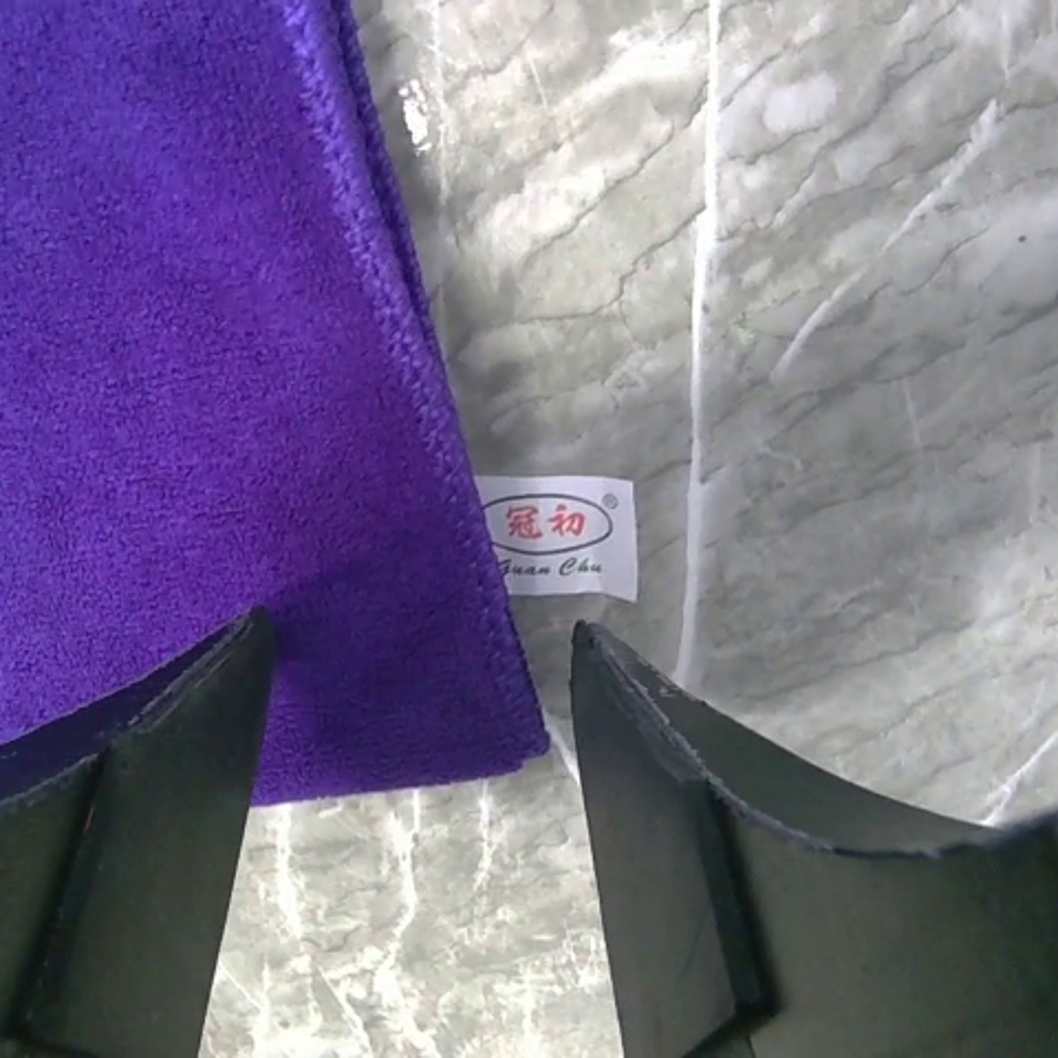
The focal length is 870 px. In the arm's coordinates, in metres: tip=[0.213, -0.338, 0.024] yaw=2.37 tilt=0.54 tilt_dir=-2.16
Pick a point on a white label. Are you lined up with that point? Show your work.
White label: pixel (554, 534)
Going straight down, the gripper lands at: (419, 636)
Error right in the picture: about 0.023 m
Error up in the picture: about 0.015 m
Picture right, in the arm's axes = (cos(yaw), sin(yaw)) = (cos(2.37), sin(2.37)) = (-0.717, 0.697)
Picture up, in the arm's axes = (-sin(yaw), cos(yaw)) = (-0.697, -0.717)
Move = error right * picture right + error up * picture up = 0.023 * (-0.717, 0.697) + 0.015 * (-0.697, -0.717) = (-0.027, 0.005) m
Target = tip + move = (0.213, -0.338) + (-0.027, 0.005) = (0.186, -0.333) m
Distance to move = sqrt((-0.027)^2 + 0.005^2) = 0.027 m
Lined up (within 0.02 m)? 0.027 >= 0.02, so no
